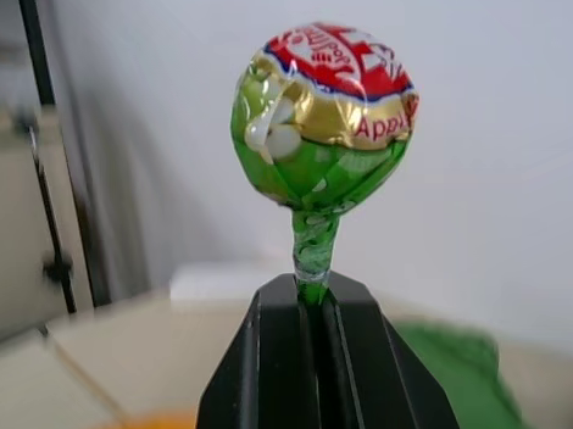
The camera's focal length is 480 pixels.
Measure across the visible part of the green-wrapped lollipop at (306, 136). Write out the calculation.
Physical size: about 2.9 cm
Edges: (235, 88), (378, 185)
Size in pixels = sqrt((378 - 235)^2 + (185 - 88)^2) = 173 px
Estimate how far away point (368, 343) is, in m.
0.071
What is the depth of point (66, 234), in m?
1.017
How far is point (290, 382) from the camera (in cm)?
6.3
